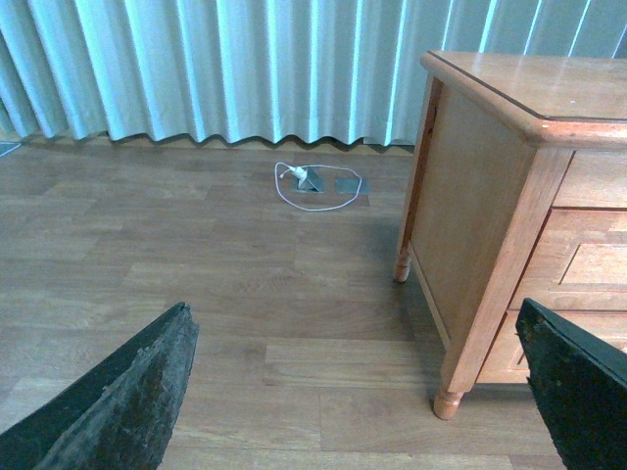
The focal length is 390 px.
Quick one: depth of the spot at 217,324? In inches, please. 33.4 inches
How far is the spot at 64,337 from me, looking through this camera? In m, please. 0.803 meters
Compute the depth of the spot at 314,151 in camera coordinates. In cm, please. 173.2 centimeters
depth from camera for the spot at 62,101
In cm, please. 155.4 centimeters
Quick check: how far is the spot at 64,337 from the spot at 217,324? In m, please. 0.311 meters
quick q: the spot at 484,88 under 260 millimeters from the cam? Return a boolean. false
